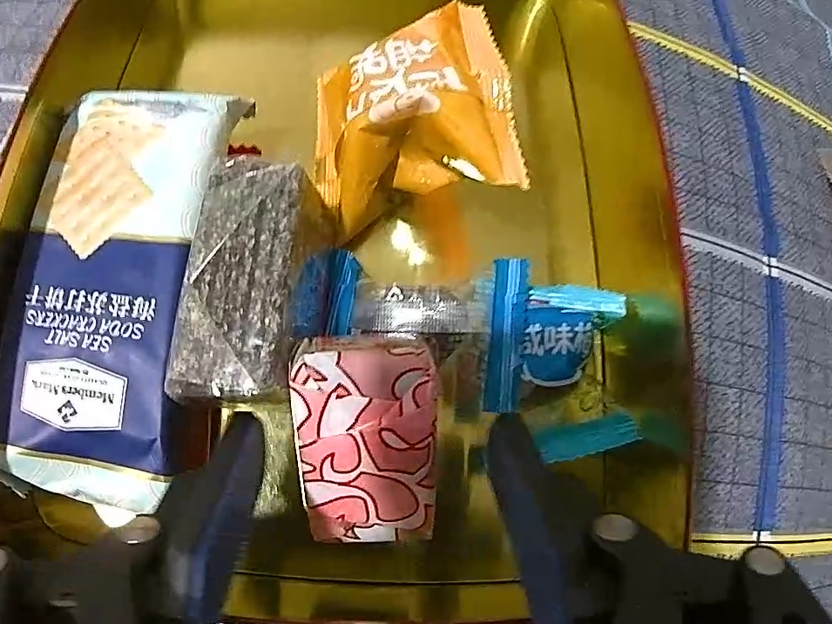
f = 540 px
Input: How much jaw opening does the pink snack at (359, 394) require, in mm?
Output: The width of the pink snack at (359, 394) is 30 mm.
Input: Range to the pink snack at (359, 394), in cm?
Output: From the lens, the pink snack at (359, 394) is about 11.2 cm away.
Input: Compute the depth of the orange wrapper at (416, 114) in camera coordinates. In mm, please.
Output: Along the camera's viewing axis, the orange wrapper at (416, 114) is 135 mm out.
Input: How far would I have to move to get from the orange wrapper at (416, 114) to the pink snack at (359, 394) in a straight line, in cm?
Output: The distance separating the orange wrapper at (416, 114) and the pink snack at (359, 394) is roughly 7.3 cm.
